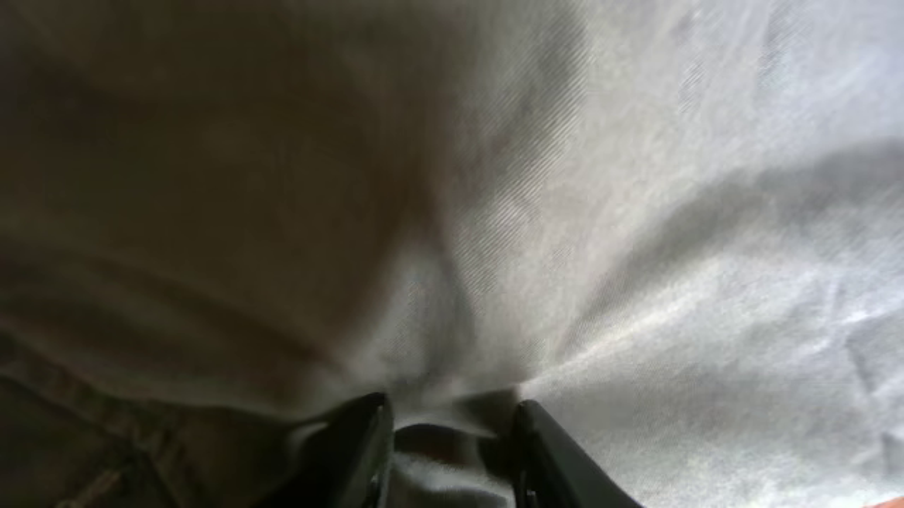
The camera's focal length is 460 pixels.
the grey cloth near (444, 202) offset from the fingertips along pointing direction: 0.7 centimetres.
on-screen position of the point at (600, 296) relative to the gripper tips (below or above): Above.
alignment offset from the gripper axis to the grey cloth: Left: 0.1 centimetres; up: 4.5 centimetres.
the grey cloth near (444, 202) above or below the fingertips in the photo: Above.
